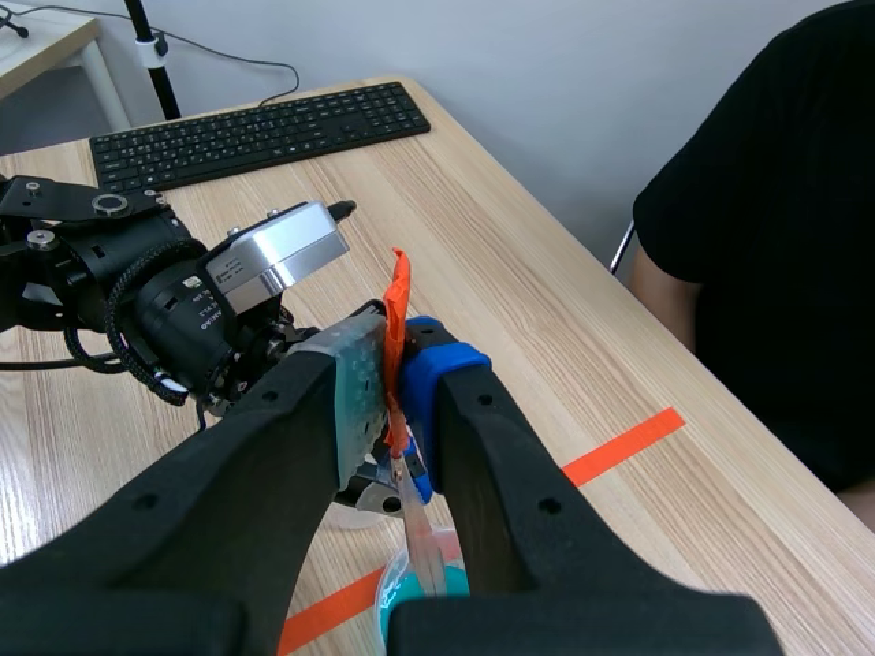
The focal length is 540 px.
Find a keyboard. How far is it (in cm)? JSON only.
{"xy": [181, 153], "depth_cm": 66.1}
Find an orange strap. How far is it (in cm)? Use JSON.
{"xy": [397, 342], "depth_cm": 12.2}
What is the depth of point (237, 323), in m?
0.260
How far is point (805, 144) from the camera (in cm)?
44.7
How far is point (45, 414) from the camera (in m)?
0.451
